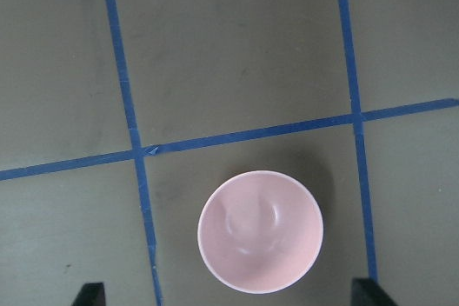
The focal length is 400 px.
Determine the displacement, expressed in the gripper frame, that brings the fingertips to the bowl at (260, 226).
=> Right 5.5 centimeters, down 5.7 centimeters and forward 26.6 centimeters
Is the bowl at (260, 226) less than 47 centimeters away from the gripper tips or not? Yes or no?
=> Yes
